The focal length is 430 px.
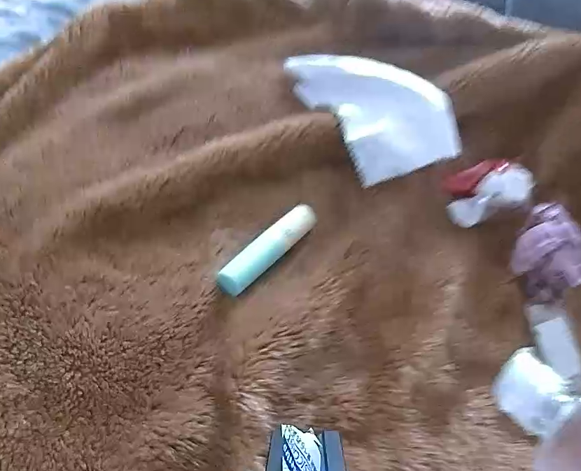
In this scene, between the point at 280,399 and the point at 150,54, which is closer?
the point at 280,399

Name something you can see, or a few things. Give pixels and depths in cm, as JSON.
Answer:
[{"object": "brown fleece blanket", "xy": [75, 336], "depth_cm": 18.0}]

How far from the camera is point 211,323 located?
202 millimetres

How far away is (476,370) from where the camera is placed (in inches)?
8.85

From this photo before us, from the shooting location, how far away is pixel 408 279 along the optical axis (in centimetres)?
24.7

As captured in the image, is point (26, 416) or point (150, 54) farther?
point (150, 54)

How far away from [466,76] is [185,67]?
0.218 metres

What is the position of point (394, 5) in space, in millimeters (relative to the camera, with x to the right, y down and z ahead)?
(90, -216, 344)

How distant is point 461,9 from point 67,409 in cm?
42.4

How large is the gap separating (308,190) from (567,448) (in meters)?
0.201

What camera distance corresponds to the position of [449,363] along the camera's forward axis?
0.728 feet

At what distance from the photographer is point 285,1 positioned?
1.217 ft

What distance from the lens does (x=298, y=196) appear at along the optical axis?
26.3 cm

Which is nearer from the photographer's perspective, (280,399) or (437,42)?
(280,399)

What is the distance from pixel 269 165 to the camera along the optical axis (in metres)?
0.262

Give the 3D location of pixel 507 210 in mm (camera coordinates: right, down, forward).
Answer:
(154, -24, 279)

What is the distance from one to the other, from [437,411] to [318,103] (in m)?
0.225

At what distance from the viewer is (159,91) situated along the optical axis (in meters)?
0.292
